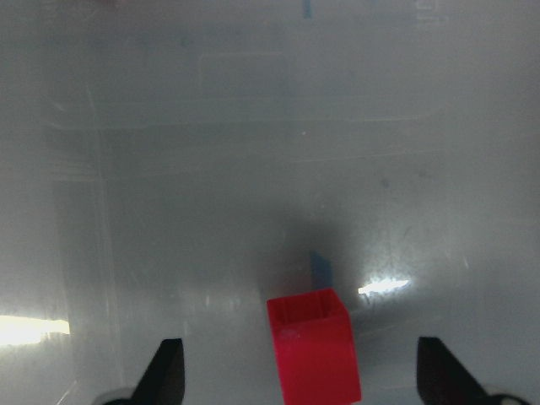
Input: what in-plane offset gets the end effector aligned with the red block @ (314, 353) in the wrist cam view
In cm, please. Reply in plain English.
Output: The move is 0.4 cm to the right and 0.0 cm down.
